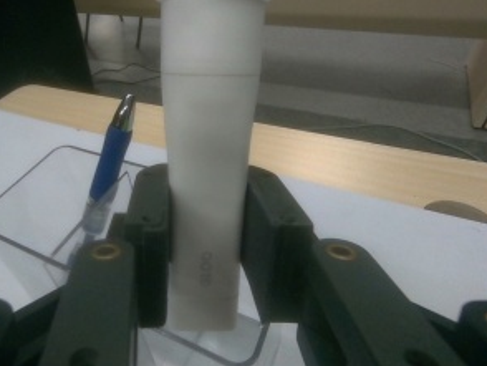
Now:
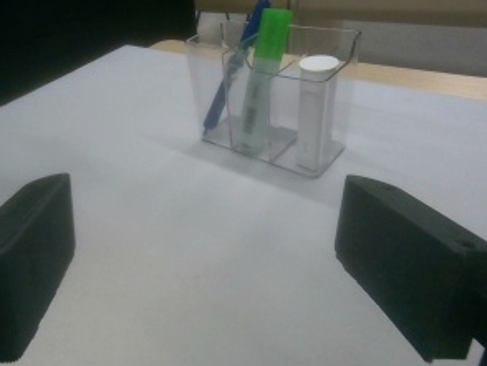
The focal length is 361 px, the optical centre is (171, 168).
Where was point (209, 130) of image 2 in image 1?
hidden
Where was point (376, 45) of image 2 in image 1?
[268, 43]
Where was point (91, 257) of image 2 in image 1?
out of view
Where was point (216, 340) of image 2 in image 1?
out of view
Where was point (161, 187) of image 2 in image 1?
out of view
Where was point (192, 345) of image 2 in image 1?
out of view
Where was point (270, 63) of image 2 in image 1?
hidden
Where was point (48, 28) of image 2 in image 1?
out of view
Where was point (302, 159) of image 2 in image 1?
out of view
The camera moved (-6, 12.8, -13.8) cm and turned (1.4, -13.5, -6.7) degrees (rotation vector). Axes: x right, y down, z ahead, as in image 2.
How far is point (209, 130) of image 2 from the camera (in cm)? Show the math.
Same point in image 1: hidden, so can't triangulate
Depth by eye ~ 35.1 cm
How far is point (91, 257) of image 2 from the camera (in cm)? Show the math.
Same point in image 1: out of view, so can't triangulate
Depth by eye ~ 26.9 cm
